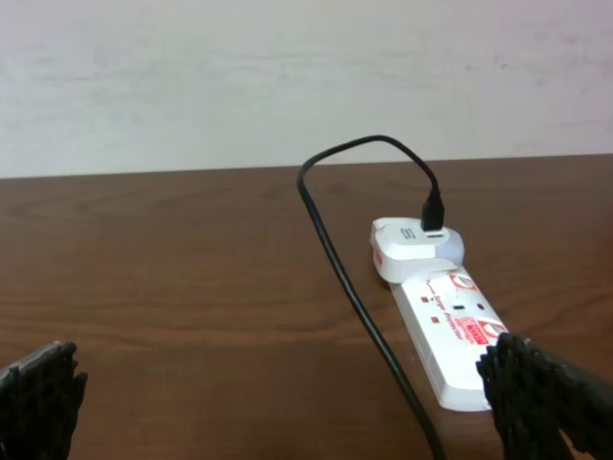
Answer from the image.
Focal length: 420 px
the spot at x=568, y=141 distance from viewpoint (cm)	64
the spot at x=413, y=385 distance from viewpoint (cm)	29
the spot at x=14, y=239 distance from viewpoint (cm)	44
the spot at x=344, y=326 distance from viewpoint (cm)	33
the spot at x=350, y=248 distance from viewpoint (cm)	43
